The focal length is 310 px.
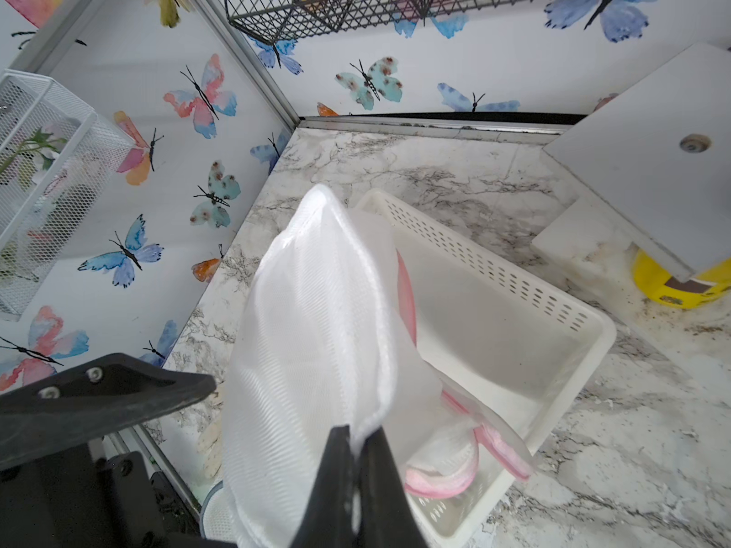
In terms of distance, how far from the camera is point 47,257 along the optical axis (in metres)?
0.37

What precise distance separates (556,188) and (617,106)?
0.17m

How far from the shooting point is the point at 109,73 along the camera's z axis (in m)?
0.49

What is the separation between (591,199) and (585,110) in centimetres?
29.3

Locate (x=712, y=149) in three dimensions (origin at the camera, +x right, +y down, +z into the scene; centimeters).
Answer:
(26.4, -8.9, 24.9)

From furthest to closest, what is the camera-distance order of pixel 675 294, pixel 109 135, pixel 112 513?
pixel 109 135, pixel 675 294, pixel 112 513

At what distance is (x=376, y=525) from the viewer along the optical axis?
0.06 metres

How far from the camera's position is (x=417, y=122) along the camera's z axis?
606 millimetres

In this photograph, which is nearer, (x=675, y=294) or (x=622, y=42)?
(x=675, y=294)

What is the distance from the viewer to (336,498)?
66mm

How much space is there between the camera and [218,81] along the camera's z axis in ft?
2.05

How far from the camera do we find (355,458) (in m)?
0.08

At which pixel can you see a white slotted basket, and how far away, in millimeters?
(524, 295), 379 millimeters

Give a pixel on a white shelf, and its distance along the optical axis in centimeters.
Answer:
[667, 155], 25.9 centimeters

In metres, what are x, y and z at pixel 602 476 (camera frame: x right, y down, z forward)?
(0.238, 0.191, 0.325)

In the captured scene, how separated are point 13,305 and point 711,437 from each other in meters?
0.77

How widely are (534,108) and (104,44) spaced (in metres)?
0.70

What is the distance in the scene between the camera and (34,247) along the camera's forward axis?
35.7 cm

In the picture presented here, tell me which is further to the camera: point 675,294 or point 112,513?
point 675,294
